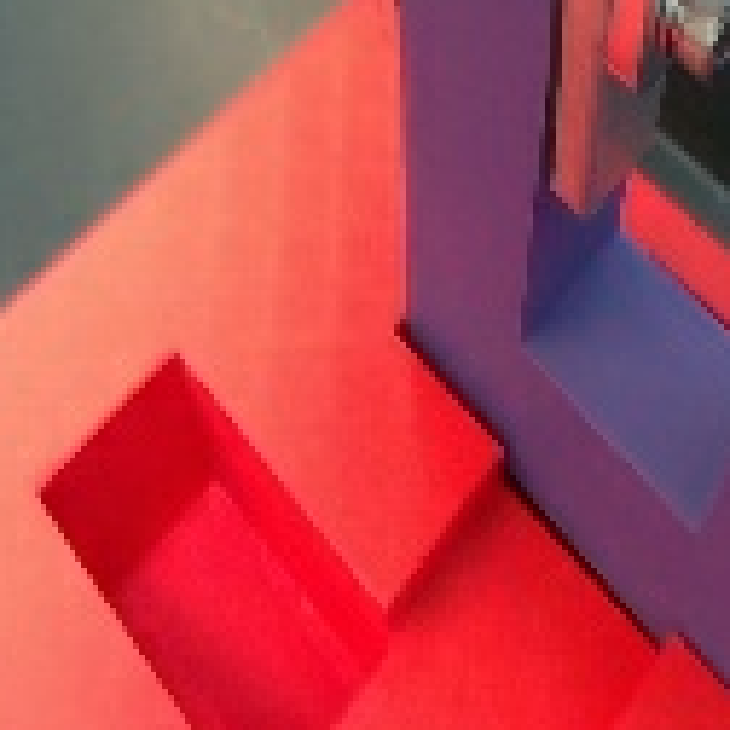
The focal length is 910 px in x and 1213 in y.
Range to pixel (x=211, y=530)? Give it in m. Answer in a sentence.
The camera is separated from pixel (x=211, y=530) by 0.228 m.

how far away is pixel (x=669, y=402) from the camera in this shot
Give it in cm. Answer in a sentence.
From where the picture was taken, pixel (x=669, y=402) is about 15.8 cm away.

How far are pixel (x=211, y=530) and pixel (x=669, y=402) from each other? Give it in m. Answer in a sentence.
distance from pixel (x=211, y=530) to pixel (x=669, y=402) is roughly 0.117 m

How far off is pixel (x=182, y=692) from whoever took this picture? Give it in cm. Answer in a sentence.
Pixel (x=182, y=692) sits 21.3 cm from the camera.

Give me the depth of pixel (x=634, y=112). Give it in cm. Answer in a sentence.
The depth of pixel (x=634, y=112) is 13.0 cm.

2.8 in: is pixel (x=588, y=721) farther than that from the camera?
Yes.

